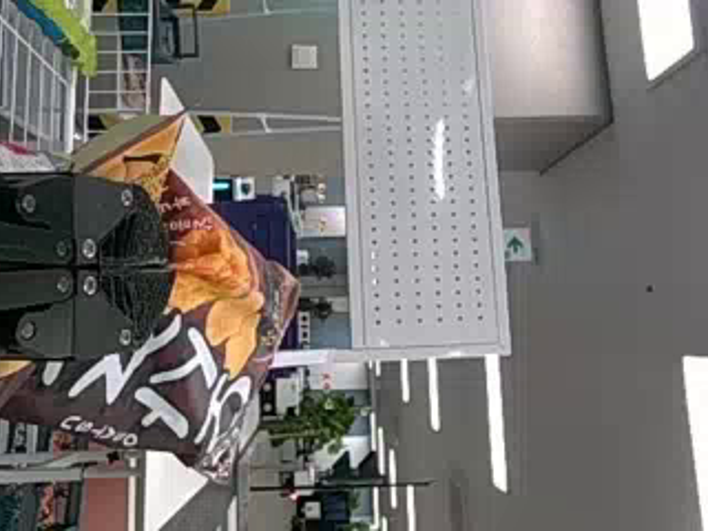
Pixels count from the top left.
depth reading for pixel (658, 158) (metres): 2.12
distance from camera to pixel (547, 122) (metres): 2.48
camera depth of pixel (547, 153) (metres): 2.88
